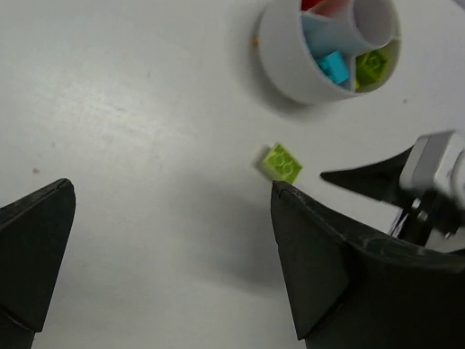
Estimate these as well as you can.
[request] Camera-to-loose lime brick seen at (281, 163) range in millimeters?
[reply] The camera is 420 mm from the loose lime brick seen at (281, 163).
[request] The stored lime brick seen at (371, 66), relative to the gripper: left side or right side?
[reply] I'm going with right.
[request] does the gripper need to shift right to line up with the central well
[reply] yes
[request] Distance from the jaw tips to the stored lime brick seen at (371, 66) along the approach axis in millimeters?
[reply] Approx. 248 mm.
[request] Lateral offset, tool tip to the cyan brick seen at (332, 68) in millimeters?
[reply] Around 158 mm right.
